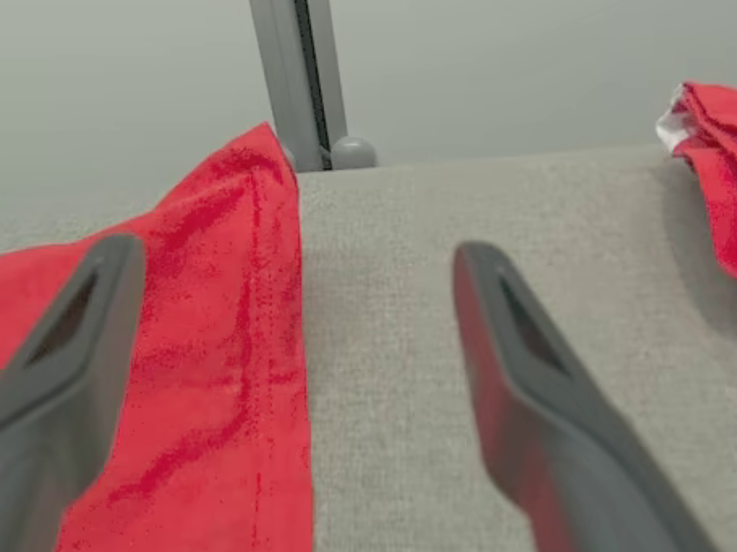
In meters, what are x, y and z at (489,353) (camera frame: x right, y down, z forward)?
(0.013, 0.009, 0.092)

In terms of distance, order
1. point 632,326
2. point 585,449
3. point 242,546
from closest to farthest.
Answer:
1. point 585,449
2. point 242,546
3. point 632,326

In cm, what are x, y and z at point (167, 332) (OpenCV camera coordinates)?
(-6.4, 1.7, 24.6)

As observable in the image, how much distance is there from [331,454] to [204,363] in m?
0.05

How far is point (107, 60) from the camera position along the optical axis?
25.65 inches

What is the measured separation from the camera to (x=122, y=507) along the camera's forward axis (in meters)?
0.22

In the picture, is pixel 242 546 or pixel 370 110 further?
pixel 370 110

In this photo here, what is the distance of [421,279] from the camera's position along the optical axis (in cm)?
30.6

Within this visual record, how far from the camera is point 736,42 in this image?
0.62 m

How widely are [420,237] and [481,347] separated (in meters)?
0.24

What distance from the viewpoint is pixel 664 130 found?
0.35 m

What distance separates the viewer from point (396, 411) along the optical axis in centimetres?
24.8

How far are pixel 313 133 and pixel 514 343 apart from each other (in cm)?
61.7

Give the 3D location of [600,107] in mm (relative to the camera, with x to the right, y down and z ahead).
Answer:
(189, -140, 657)

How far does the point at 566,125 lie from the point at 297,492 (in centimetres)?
51.5

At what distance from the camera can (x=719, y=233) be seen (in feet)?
0.84

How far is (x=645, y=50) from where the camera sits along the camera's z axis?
626mm

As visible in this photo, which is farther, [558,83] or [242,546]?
[558,83]

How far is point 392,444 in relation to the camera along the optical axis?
23.7 cm

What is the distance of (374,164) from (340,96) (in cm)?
6.9

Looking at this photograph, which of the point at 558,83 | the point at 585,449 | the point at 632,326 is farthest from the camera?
the point at 558,83

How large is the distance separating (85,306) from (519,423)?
0.05 metres
